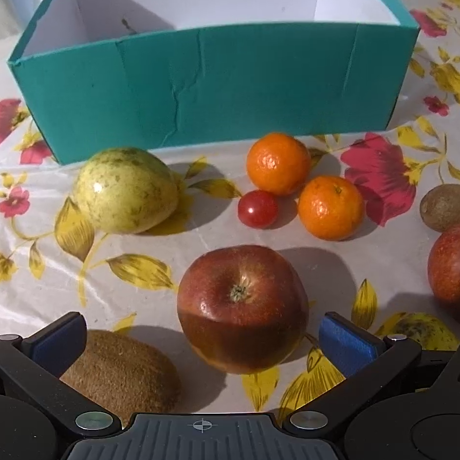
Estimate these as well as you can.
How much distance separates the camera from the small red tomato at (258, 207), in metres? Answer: approx. 0.235m
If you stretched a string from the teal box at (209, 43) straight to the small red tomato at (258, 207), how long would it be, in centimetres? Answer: approx. 10.9cm
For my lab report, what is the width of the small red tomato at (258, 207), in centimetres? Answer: approx. 2.7cm
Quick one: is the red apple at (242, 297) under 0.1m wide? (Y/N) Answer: Y
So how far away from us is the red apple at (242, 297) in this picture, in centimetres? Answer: approx. 17.0cm
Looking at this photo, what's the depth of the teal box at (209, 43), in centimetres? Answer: approx. 20.3cm
